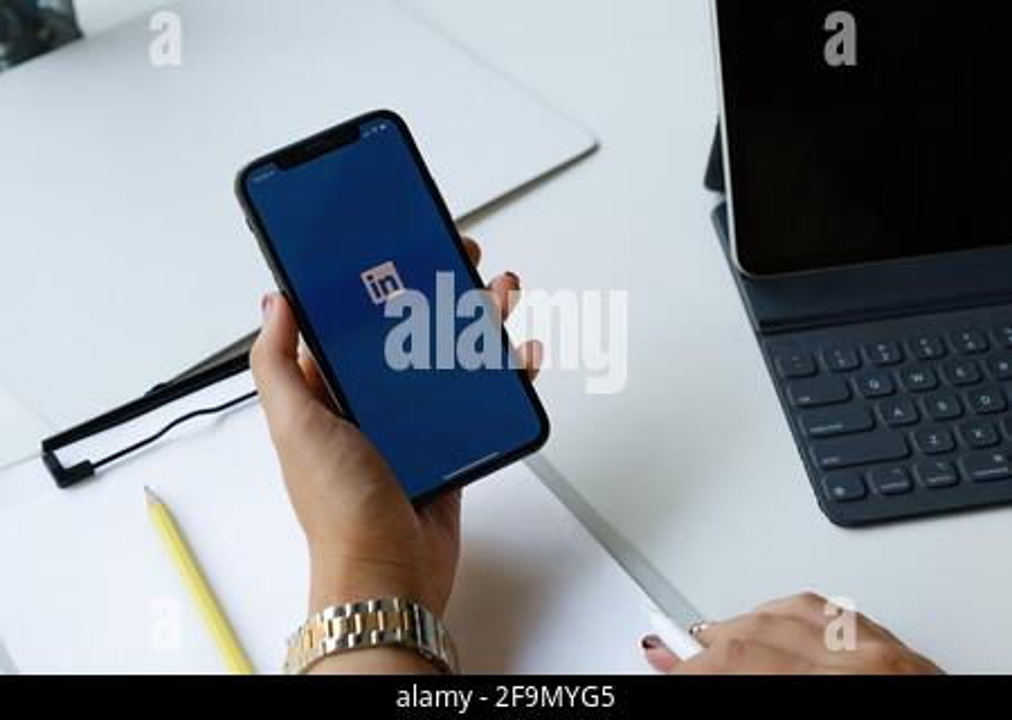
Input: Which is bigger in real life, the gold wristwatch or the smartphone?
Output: the smartphone
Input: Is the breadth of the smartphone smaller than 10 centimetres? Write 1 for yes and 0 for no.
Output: 1
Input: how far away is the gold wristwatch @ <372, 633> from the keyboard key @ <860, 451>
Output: 20.9 centimetres
